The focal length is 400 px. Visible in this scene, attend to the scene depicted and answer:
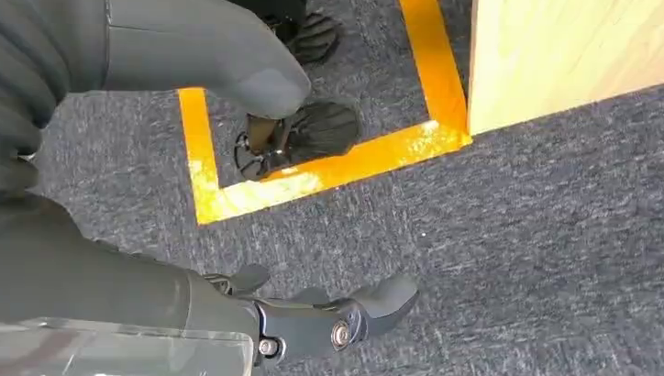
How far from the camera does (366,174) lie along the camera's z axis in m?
0.70

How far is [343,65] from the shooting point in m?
0.75

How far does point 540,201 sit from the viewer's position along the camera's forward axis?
24.37 inches

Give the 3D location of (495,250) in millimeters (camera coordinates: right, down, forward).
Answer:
(252, 97, 626)

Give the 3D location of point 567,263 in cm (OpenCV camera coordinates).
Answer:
(34.4, 11.1, 59.7)

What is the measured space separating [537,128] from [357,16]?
14.84 inches

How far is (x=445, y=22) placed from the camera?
702mm

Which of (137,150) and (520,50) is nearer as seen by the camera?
(520,50)

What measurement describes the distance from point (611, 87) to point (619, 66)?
77 mm

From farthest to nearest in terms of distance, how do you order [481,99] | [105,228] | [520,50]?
1. [105,228]
2. [481,99]
3. [520,50]

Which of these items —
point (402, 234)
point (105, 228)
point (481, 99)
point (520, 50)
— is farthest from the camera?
point (105, 228)

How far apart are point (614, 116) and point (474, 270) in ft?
1.01

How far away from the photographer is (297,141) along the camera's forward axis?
725 millimetres

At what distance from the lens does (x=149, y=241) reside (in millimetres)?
817

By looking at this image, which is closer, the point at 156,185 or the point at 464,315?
the point at 464,315

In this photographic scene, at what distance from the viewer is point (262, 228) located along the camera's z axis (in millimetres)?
746

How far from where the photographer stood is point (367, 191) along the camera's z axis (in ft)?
2.29

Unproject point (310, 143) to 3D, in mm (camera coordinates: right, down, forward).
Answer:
(-40, -80, 718)

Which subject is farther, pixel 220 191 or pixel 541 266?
pixel 220 191

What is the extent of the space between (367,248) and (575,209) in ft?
1.05

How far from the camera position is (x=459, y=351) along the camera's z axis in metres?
0.62

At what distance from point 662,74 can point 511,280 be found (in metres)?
0.35

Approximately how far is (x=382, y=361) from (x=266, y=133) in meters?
0.41
